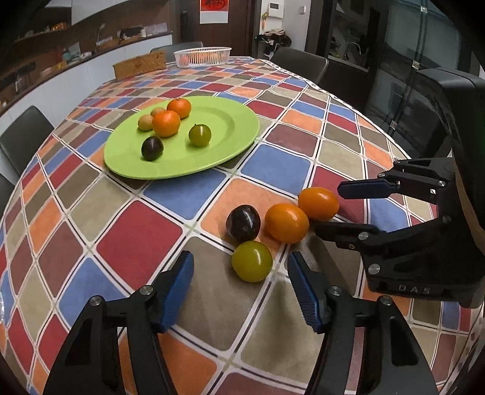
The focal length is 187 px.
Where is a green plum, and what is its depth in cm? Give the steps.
Position in the image: (252, 261)
Endpoints: (240, 278), (264, 244)
Size in pixels = sqrt((264 - 240)^2 + (278 - 244)^2) = 42 px
Physical size ≈ 2.9 cm
Depth = focal length * physical size / size in pixels = 187 * 2.9 / 42 = 12.9 cm
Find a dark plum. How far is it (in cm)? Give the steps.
Position in the image: (243, 221)
Endpoints: (225, 227), (260, 219)
Size in pixels = sqrt((260 - 225)^2 + (227 - 219)^2) = 36 px
Physical size ≈ 2.7 cm
Depth = focal length * physical size / size in pixels = 187 * 2.7 / 36 = 14.0 cm
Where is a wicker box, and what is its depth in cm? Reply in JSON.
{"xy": [140, 64], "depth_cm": 58.2}
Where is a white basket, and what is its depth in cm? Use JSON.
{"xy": [202, 56], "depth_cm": 57.1}
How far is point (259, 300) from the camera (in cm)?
12.2
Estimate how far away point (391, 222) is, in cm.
17.0
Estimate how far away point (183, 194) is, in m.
0.18
